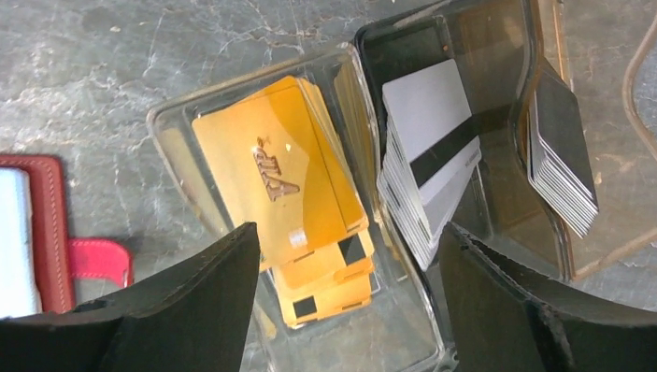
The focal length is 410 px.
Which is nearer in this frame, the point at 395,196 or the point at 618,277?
the point at 395,196

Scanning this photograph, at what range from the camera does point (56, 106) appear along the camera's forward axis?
7.54 inches

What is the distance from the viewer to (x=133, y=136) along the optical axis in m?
0.202

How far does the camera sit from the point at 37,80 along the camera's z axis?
18.7 cm

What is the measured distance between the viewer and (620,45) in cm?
25.8

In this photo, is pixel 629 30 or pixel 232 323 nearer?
pixel 232 323

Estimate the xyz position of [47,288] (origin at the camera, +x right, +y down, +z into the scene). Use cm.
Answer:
(-13.6, 5.0, 20.4)

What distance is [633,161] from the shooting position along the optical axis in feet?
0.942

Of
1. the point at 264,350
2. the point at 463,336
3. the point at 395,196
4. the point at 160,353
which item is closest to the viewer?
the point at 160,353

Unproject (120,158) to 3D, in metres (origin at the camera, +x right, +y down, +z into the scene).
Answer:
(-0.102, -0.014, 0.203)

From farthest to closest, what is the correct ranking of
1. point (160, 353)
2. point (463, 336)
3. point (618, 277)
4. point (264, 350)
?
point (618, 277) → point (264, 350) → point (463, 336) → point (160, 353)

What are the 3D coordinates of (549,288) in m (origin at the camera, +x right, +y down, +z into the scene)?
(0.048, 0.022, 0.084)

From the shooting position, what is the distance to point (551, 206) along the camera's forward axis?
0.657 feet

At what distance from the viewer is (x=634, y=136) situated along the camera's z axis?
28.2 centimetres

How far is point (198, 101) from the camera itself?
20.5 centimetres

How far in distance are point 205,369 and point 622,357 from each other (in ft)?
0.270

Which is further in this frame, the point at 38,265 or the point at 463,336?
the point at 38,265

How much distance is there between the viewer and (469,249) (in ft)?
0.364

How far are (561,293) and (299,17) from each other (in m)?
0.177

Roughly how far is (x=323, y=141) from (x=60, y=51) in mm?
125

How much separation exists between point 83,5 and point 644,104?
1.149ft

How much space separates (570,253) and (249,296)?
7.01 inches

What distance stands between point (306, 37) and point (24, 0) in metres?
0.122
